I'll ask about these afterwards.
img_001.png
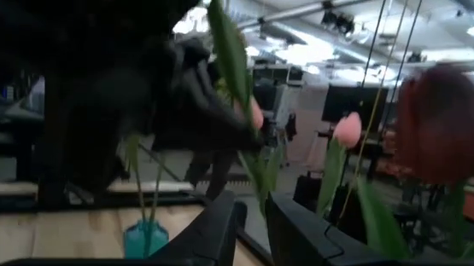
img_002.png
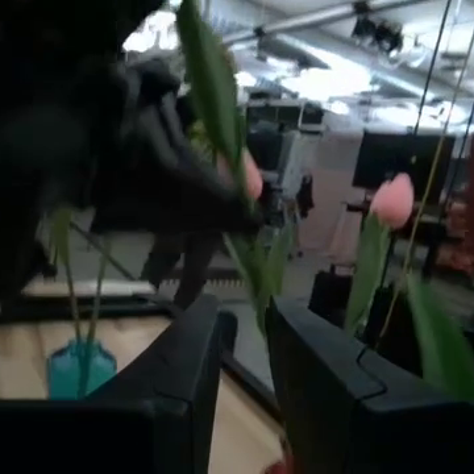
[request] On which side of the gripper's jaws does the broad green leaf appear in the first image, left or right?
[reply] right
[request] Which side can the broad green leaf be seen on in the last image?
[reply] right
